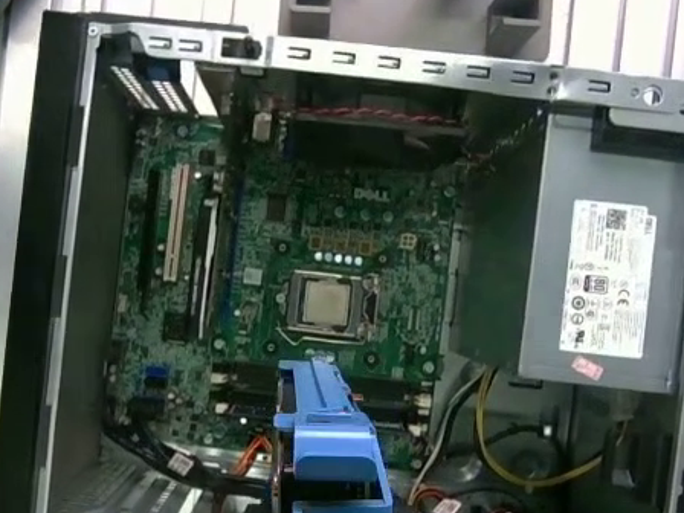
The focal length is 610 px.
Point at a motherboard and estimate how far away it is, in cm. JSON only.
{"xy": [321, 277], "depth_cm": 45.0}
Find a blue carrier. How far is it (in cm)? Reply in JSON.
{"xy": [329, 492], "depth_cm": 12.9}
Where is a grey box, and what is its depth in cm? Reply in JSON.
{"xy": [603, 293], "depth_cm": 30.8}
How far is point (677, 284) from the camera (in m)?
0.31
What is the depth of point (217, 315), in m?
0.43
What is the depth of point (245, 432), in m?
0.45
